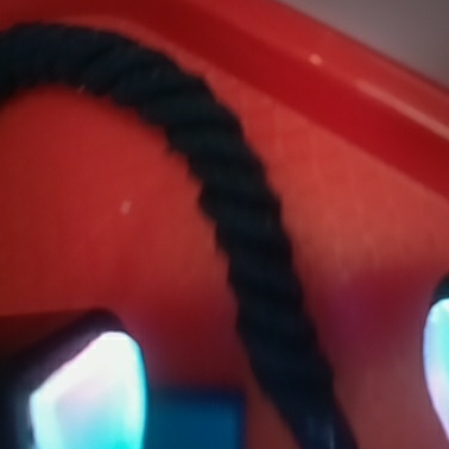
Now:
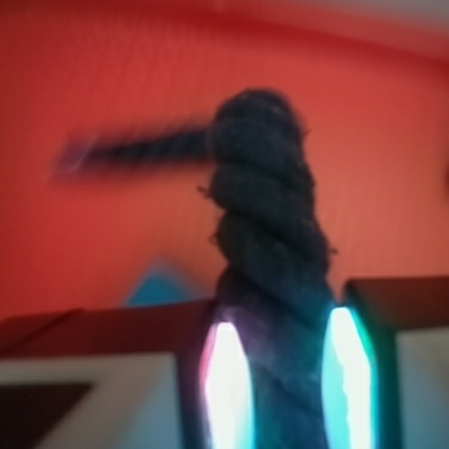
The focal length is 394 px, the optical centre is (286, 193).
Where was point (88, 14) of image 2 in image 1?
[203, 59]
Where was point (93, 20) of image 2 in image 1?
[207, 71]
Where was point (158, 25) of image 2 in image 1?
[305, 115]
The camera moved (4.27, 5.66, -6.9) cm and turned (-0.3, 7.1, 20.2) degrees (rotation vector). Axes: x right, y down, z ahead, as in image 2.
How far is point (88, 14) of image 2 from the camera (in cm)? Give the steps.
Same point in image 1: (203, 59)
Lens distortion: too large to triangulate
Depth ~ 17.5 cm
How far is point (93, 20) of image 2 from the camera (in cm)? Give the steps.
Same point in image 1: (207, 71)
Lens distortion: too large to triangulate
Depth ~ 17.5 cm
